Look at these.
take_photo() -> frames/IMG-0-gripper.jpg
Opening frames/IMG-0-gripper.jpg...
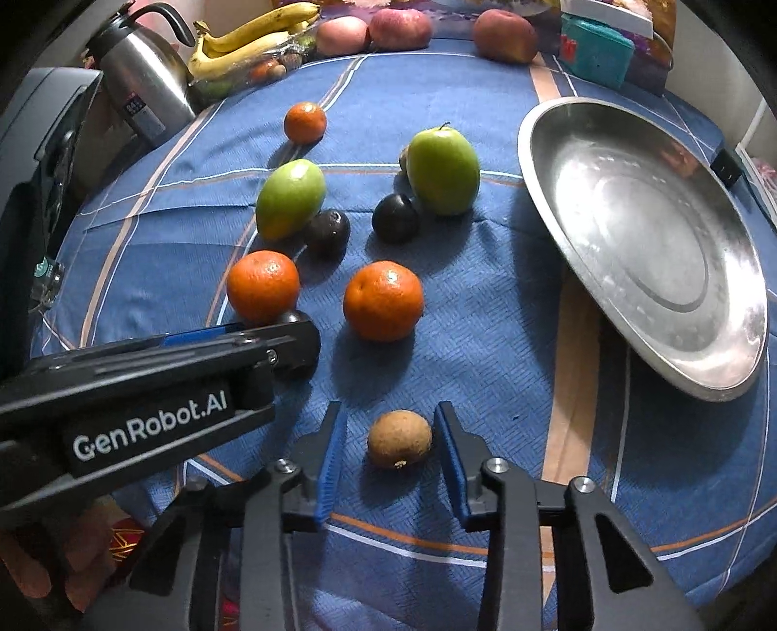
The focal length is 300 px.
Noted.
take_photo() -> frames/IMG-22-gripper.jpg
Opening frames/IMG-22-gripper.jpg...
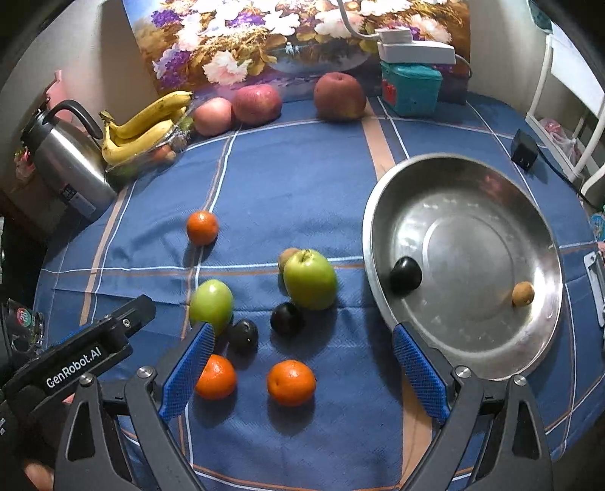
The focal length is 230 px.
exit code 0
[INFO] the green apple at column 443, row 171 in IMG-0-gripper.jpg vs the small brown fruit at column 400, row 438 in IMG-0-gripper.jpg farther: The green apple
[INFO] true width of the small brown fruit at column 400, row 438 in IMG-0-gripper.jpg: 1.0 inches
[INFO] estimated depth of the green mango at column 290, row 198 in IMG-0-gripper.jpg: 5.5 inches
